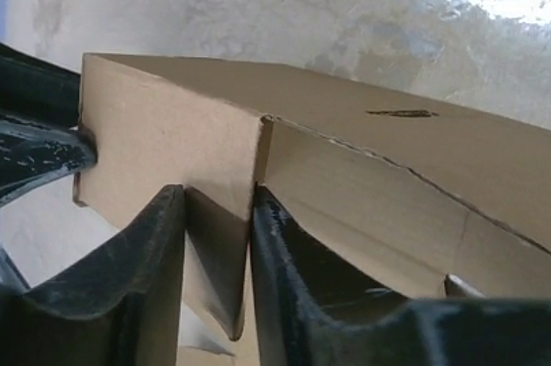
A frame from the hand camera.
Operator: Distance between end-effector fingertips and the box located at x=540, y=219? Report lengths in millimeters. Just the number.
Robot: 80
